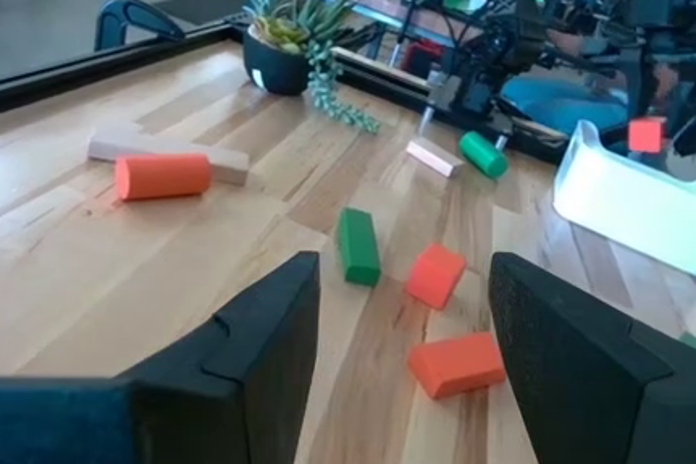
Prompt: To line up sideways with the red block at (440, 264), should the gripper move to the left or to the right?
Response: right

Prompt: Assume the green cube at (357, 240) stays where it is. Does the gripper need to move right to align with it? (yes/no)
Response: no

